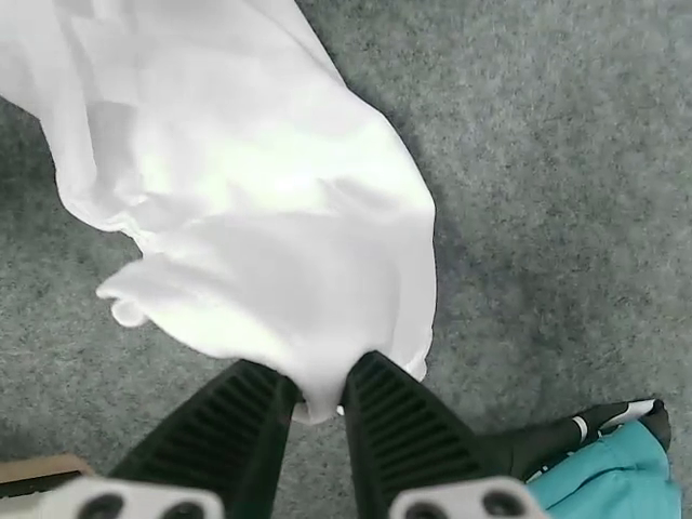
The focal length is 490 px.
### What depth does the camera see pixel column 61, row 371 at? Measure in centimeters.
24.8 centimeters.

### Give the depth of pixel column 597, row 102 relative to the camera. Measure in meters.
0.258 meters.

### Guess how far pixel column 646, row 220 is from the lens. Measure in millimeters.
278 millimeters.

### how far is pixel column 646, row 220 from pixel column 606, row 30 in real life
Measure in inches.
4.2 inches.

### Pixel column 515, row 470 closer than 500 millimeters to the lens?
Yes.

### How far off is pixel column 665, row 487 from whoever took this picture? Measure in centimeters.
26.5 centimeters.

